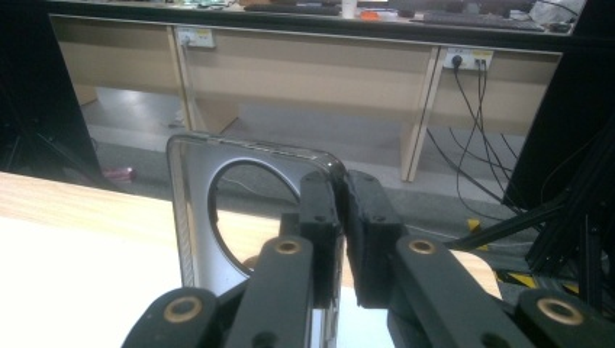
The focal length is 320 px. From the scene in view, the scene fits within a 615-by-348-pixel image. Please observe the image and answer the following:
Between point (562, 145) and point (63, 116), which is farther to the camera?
point (63, 116)

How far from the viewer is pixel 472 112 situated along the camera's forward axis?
1349 mm

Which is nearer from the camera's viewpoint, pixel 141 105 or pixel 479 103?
pixel 479 103

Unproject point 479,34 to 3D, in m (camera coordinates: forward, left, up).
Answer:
(0.824, -0.453, 0.370)

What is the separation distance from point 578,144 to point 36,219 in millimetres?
1375

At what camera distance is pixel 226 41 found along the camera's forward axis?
1443 mm

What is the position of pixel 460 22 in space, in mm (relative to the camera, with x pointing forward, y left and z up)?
(1266, -620, 615)

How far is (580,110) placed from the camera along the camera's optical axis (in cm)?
96.3

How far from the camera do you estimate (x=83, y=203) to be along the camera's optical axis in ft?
1.407

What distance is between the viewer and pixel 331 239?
0.256ft

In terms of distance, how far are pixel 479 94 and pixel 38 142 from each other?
72.13 inches

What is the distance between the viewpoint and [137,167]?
1677 mm

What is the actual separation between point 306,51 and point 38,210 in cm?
120.0

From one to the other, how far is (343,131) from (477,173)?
2.809 ft

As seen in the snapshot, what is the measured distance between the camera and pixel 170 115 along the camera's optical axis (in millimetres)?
2248

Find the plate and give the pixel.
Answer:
[218, 210]

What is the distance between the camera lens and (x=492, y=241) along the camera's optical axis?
1129 mm

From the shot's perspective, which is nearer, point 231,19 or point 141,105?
point 231,19
